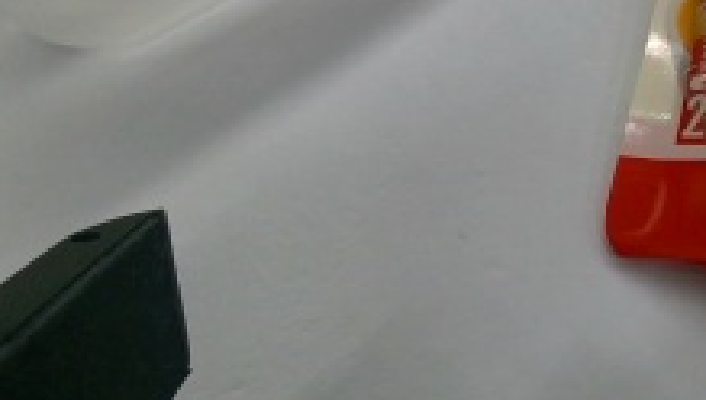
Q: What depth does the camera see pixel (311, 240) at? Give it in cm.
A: 14.4 centimeters
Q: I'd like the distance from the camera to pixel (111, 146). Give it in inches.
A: 6.6 inches
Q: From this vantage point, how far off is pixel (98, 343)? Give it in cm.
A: 7.9 centimeters
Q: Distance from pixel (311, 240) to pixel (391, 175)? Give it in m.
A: 0.022 meters
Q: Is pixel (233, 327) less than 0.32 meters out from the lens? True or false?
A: true
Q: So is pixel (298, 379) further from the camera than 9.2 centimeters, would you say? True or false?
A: true
